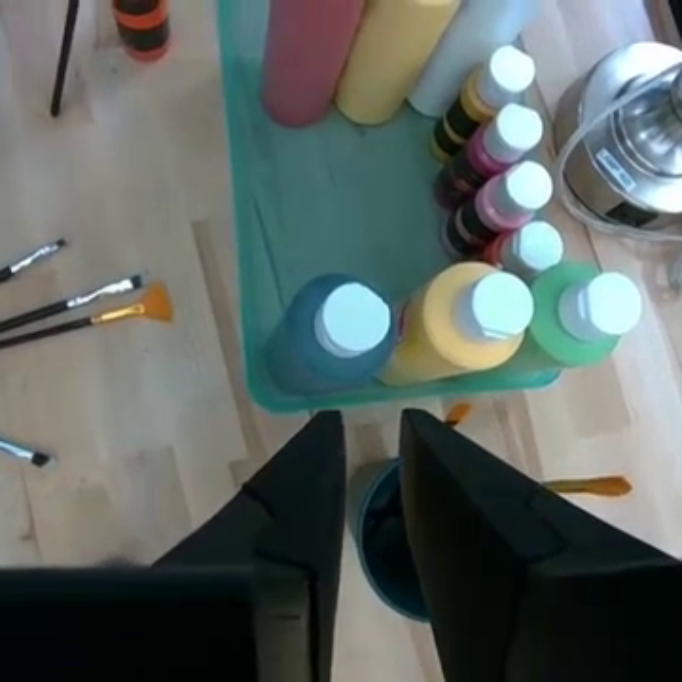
To line up with the gripper, the paintbrush at 150,309 should be shifted sideways, as seen in the image, to the right.
If the teal tray at 336,211 were picked up and set down at the paintbrush at 150,309, it would have traveled across the image to the left.
